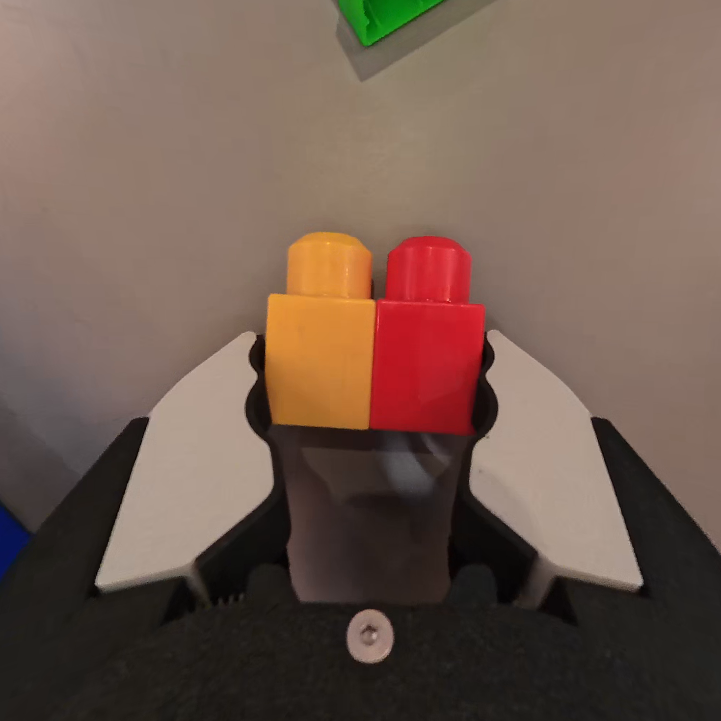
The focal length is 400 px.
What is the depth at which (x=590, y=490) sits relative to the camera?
70 millimetres

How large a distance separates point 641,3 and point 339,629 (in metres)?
0.207

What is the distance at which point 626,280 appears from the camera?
0.138 metres

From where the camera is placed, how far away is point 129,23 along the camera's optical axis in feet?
0.483

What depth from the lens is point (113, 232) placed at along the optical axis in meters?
0.151

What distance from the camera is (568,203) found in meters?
0.139

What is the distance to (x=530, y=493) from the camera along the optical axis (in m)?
0.070

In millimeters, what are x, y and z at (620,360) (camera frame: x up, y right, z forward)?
(0, 95, 140)

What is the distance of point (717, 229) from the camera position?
5.33 inches

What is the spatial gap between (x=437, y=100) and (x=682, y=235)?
0.329ft

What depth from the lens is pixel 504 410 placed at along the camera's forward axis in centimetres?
8.9

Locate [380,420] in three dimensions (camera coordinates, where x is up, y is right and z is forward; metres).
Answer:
(-0.018, 0.006, 0.116)

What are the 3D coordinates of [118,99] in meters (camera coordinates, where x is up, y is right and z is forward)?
(0.095, -0.087, 0.149)

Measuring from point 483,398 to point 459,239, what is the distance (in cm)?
6.8

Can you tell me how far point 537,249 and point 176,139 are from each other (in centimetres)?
13.7

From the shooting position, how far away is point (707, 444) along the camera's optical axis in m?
0.138
